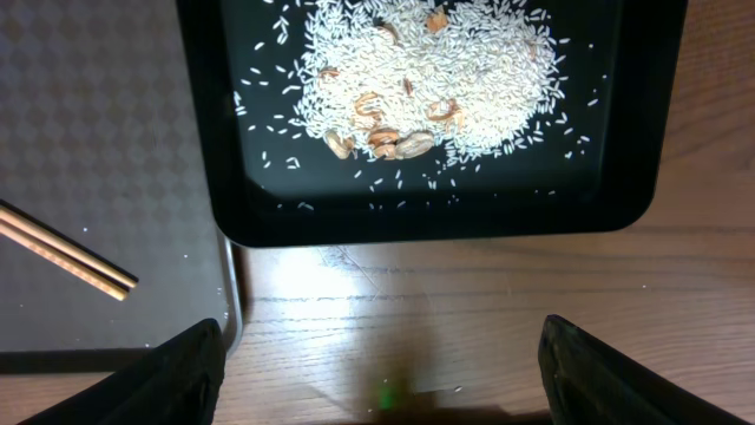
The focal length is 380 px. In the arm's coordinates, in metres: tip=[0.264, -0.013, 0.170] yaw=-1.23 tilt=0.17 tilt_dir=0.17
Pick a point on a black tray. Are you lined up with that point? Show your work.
Black tray: pixel (536, 194)
Spot straight below the gripper: (368, 194)
Gap right in the picture: about 0.120 m
Gap up in the picture: about 0.000 m
Picture right, in the arm's axes = (cos(yaw), sin(yaw)) = (cos(-1.23), sin(-1.23)) = (0.334, -0.942)
Picture up, in the arm's axes = (-sin(yaw), cos(yaw)) = (0.942, 0.334)
Move = gap right * picture right + gap up * picture up = 0.120 * (0.334, -0.942) + 0.000 * (0.942, 0.334) = (0.040, -0.113) m
Target = tip + move = (0.264, -0.013) + (0.040, -0.113) = (0.304, -0.126) m
Length of the move = sqrt(0.040^2 + (-0.113)^2) = 0.120 m
Lined up (within 0.02 m)? 0.120 >= 0.02, so no
